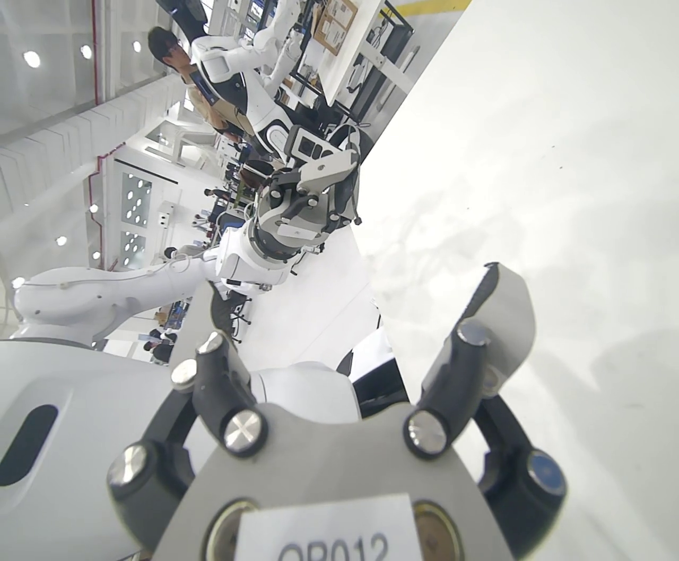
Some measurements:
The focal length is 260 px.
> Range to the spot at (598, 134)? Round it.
Approximately 21 cm.
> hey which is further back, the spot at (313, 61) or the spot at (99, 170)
The spot at (99, 170) is the more distant one.
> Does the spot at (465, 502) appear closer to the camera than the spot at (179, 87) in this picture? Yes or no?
Yes.
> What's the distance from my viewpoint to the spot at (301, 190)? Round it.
Approximately 20 cm.
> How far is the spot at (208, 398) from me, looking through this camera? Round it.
Roughly 7 cm from the viewpoint.
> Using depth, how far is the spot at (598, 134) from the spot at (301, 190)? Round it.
My estimate is 27 cm.
